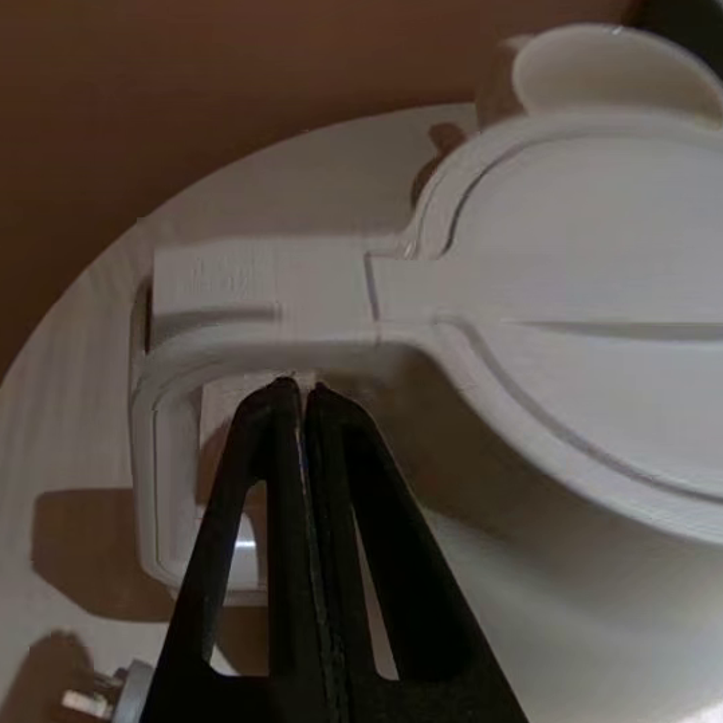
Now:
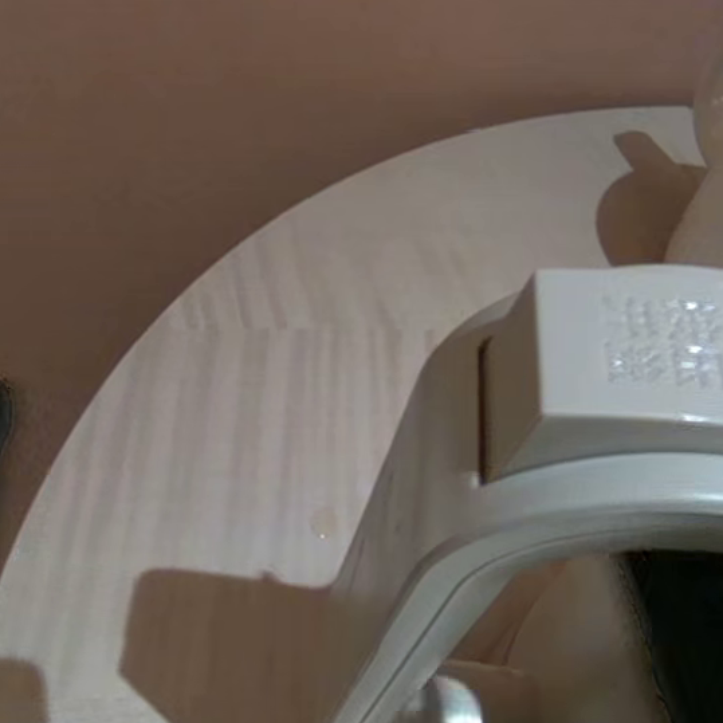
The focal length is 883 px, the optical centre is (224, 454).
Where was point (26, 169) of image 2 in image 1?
out of view
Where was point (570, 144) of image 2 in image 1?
[395, 134]
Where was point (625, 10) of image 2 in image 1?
[431, 27]
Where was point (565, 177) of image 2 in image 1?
[390, 161]
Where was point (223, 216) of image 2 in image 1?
[129, 207]
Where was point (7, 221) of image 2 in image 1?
out of view
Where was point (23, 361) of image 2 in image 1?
out of view
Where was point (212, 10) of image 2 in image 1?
[103, 41]
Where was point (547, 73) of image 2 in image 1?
[379, 78]
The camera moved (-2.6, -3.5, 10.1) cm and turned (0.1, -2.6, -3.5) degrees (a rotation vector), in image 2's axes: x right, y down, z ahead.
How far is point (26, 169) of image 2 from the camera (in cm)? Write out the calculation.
Same point in image 1: out of view, so can't triangulate
Depth by eye ~ 45.8 cm
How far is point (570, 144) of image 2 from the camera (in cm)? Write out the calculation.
Same point in image 1: (395, 134)
Lens distortion: small
With the camera's turn undone = (395, 134) rotated by (-0.1, 2.6, 3.5) degrees = (456, 145)
Shift in x = 456 - 570 = -114 px
Pixels from centre = 456 - 224 = 232 px
Depth = (focal length * move right - pixels from centre * move ahead) / shift = (883 * (-2.6) - 232 * 10.1) / (-114) = (-2295.8 - 2343.2) / (-114) = -4639 / (-114) = 40.7 cm
